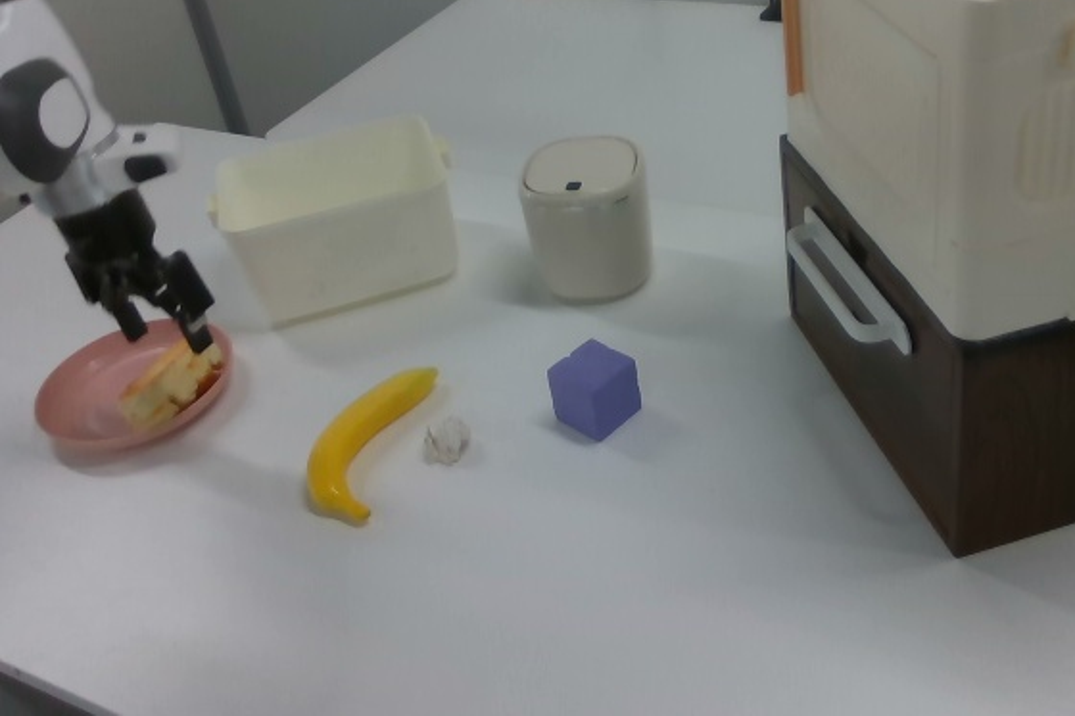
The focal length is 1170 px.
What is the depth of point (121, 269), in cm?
105.4
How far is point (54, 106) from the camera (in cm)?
88.9
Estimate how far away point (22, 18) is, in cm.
91.2
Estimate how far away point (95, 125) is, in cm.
97.7
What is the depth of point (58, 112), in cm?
89.2
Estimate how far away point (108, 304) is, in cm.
110.1
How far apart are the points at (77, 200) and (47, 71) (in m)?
0.12
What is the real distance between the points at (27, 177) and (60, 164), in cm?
2.9
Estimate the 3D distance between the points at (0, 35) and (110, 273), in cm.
24.7
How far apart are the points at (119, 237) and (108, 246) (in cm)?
1.3
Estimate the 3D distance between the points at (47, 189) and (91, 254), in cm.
7.1
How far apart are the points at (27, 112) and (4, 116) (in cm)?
1.6
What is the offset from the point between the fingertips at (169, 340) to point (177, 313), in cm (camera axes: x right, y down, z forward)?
3.0, -2.9, -6.0
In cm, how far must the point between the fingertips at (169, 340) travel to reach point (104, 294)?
7.3
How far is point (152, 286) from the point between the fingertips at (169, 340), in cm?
7.9
